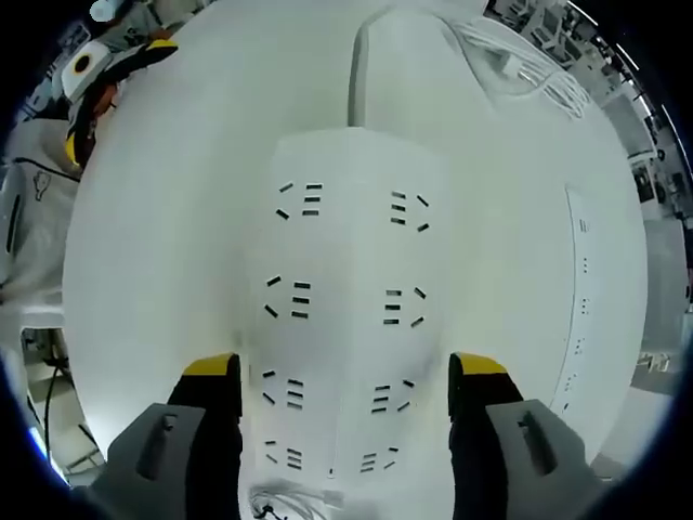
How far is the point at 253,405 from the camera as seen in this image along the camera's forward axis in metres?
0.089

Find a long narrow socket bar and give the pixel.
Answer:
(580, 314)

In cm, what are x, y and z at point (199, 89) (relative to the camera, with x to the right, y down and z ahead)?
(-13.7, -16.0, 13.8)

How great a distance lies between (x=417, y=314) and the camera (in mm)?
97

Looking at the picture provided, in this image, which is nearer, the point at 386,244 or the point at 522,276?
the point at 386,244

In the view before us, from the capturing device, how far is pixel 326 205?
0.098 m

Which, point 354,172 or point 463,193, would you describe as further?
point 463,193

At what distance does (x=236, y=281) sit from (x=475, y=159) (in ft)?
0.595

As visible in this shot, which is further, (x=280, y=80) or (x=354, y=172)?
(x=280, y=80)

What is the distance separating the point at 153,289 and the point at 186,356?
0.053 m

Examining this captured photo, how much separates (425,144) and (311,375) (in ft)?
0.504

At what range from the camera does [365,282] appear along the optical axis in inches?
3.72

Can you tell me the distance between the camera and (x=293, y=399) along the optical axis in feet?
0.287

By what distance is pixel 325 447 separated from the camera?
3.27 inches

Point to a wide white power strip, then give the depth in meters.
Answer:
[340, 325], 0.092 meters

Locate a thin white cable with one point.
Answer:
(287, 504)

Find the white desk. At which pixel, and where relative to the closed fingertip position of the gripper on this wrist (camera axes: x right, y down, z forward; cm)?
(162, 272), offset (-13.7, -4.6, -0.7)

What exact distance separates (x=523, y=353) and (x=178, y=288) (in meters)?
0.253

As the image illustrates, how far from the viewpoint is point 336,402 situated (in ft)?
0.285

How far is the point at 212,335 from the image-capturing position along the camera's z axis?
0.389 ft

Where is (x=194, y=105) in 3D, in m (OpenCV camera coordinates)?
(-0.134, -0.136, 0.135)
